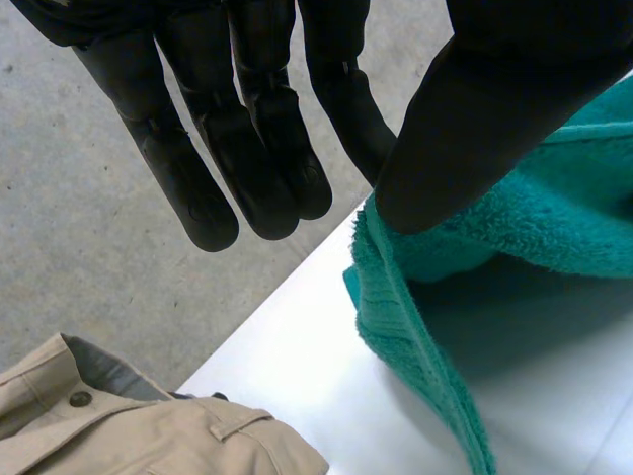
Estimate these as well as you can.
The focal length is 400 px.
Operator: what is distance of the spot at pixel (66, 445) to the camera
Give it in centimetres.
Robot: 27.9
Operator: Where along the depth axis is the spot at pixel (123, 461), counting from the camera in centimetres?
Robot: 25.8
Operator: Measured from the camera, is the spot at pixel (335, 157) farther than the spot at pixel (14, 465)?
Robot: yes
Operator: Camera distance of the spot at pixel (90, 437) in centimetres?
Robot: 28.3
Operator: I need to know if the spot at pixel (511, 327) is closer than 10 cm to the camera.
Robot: no
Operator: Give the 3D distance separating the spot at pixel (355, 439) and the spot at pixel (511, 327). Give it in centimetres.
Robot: 13.5
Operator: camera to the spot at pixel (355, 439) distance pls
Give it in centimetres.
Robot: 28.1
